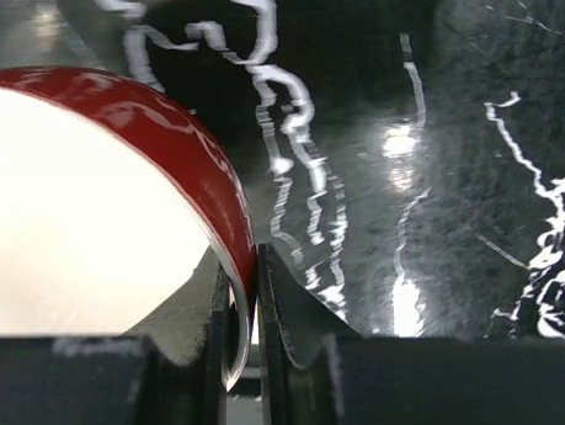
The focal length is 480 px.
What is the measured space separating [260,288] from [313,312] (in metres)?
0.027

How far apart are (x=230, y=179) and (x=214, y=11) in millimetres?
79

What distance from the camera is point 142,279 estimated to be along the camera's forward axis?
17.3 cm

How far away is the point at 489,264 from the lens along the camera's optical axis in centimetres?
20.7

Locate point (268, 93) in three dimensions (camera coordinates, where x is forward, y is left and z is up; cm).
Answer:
(18.3, 0.5, 4.6)

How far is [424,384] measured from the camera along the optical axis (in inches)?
1.30

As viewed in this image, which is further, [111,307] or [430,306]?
[430,306]

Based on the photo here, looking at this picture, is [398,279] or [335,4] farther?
[398,279]

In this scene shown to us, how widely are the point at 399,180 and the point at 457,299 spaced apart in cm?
6.5

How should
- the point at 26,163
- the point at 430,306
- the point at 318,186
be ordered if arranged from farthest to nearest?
the point at 430,306 > the point at 318,186 > the point at 26,163

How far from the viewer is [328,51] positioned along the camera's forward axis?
172 mm

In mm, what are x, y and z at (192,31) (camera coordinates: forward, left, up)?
(175, 34, 68)

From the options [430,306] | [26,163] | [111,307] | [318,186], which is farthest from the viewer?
[430,306]

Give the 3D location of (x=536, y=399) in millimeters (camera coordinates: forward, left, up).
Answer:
(33, -17, -12)

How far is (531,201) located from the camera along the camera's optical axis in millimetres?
189

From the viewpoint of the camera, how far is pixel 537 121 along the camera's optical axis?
6.81 inches

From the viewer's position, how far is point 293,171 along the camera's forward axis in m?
0.199

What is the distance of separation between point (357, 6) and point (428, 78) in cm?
3.6

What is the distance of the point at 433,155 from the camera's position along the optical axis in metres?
0.186

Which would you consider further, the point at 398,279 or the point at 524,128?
the point at 398,279

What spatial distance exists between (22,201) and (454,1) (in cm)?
16.0

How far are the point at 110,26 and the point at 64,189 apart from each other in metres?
0.066

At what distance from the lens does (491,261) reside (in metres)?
0.206
